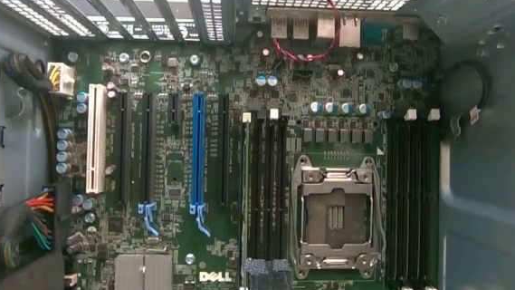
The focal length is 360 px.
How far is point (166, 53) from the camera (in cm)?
30.0
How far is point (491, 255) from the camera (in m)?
0.248
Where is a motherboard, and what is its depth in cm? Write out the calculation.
Position in the image: (209, 201)
Opposite edges: (72, 188), (433, 172)
Span in pixels = √((433 − 72)² + (188 − 172)²) = 361 px
Actual span ≈ 30.4 cm
Distance from the camera = focal length × actual span ÷ span in pixels = 360 × 30.4 ÷ 361 = 30.3 cm
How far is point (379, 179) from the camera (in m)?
0.304
